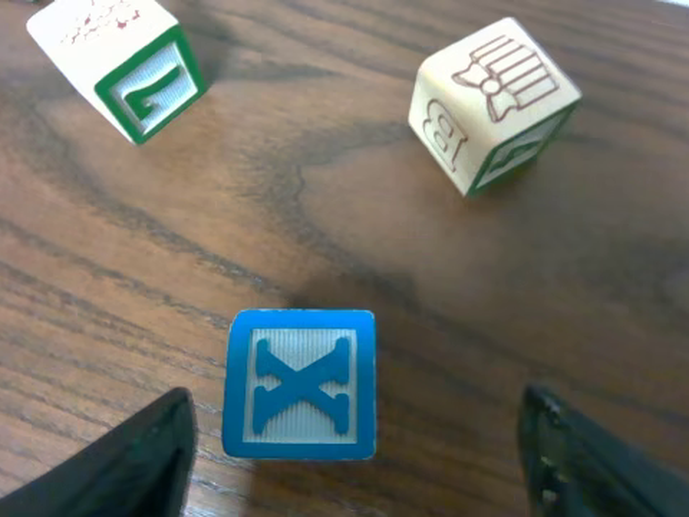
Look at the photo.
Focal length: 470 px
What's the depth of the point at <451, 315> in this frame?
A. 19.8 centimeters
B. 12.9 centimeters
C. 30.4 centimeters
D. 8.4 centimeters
B
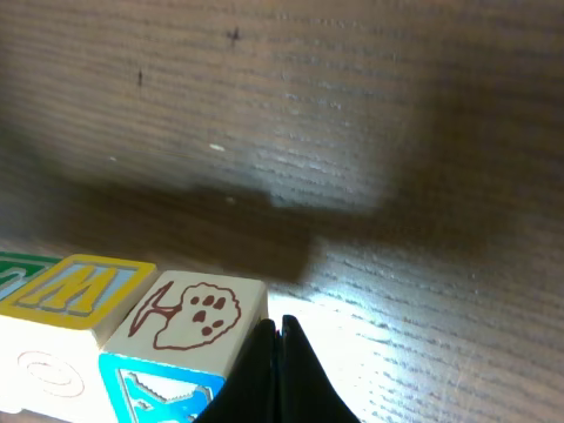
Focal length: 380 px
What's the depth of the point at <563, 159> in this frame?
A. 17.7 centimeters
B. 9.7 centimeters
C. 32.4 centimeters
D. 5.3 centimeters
B
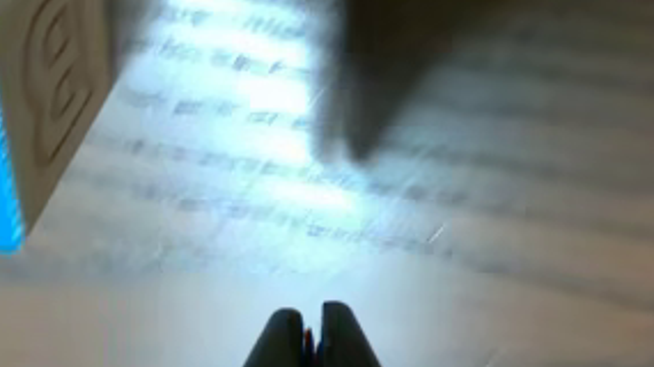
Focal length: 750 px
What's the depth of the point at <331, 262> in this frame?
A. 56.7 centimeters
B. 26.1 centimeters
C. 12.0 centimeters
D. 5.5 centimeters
C
